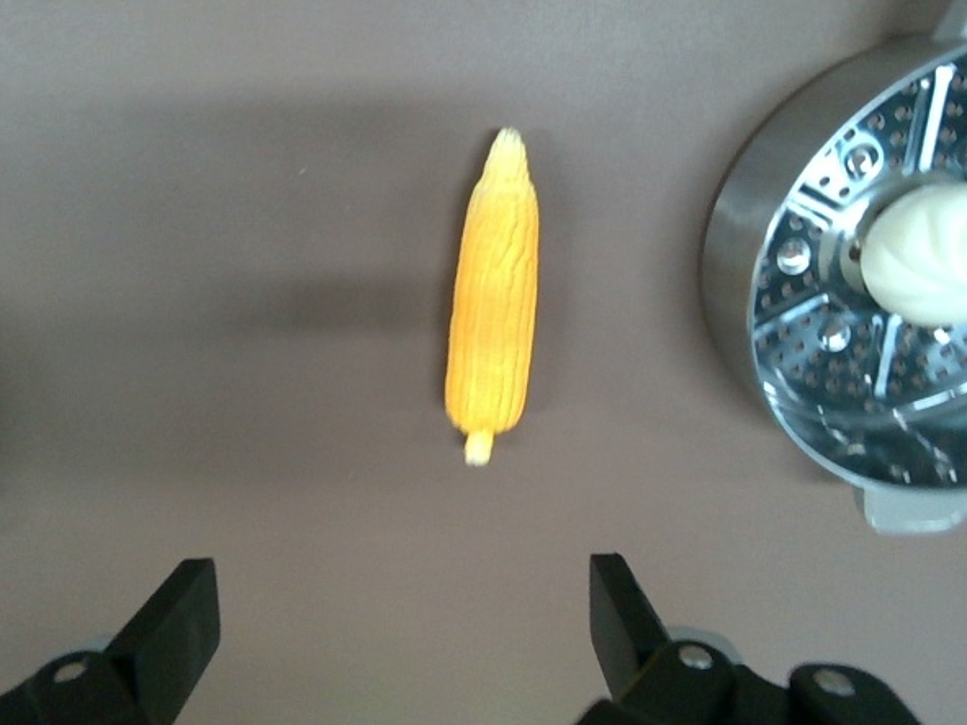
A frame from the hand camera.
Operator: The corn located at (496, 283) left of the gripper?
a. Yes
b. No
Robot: b
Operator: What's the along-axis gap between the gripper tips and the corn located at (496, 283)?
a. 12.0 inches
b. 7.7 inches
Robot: b
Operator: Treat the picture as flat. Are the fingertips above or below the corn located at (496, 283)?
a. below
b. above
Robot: a
